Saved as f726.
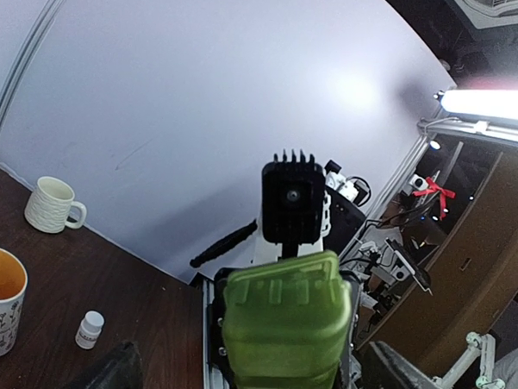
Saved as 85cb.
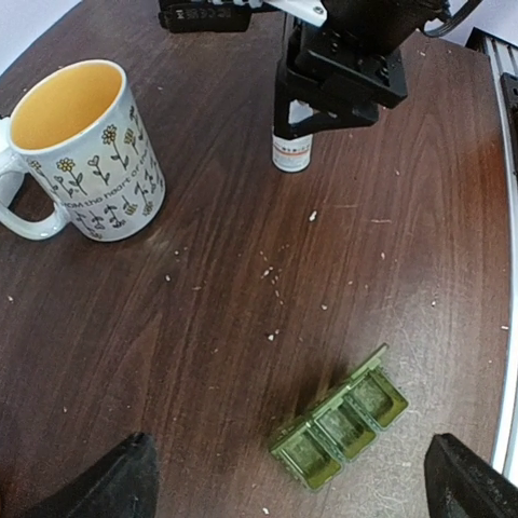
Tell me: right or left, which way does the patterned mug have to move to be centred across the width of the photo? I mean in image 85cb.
right
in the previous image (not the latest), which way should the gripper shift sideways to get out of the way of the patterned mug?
right
